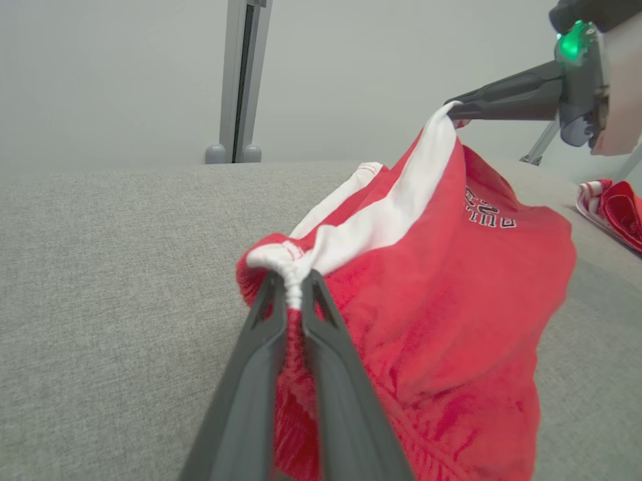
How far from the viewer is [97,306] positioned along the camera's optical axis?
0.509 ft

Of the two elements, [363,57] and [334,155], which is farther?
[334,155]

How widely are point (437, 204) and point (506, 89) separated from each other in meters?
0.123

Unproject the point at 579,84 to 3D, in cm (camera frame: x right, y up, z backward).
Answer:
(17.0, 10.3, -22.4)

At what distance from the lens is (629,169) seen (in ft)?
3.553

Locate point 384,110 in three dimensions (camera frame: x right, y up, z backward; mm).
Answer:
(144, 293, -765)

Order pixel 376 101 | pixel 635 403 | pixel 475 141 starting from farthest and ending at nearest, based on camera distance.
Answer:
1. pixel 475 141
2. pixel 376 101
3. pixel 635 403

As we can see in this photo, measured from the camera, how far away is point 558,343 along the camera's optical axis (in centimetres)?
21.5

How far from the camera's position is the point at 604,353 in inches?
8.67

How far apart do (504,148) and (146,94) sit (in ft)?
3.290

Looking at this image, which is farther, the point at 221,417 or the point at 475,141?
the point at 475,141

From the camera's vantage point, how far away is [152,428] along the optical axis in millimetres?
119

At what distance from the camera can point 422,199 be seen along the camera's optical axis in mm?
208

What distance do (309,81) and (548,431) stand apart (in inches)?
24.96

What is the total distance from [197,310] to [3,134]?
53.6 cm

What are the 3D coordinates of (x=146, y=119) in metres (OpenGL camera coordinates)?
(-0.292, 0.203, -0.541)

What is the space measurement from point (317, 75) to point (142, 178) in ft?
1.536

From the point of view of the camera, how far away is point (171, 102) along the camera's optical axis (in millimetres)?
542

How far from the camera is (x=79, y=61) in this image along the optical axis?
1.468 feet

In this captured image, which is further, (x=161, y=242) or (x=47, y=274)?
(x=161, y=242)

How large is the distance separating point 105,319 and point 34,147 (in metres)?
0.514

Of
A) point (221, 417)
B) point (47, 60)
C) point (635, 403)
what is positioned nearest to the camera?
point (221, 417)

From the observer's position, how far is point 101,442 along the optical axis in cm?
11.1
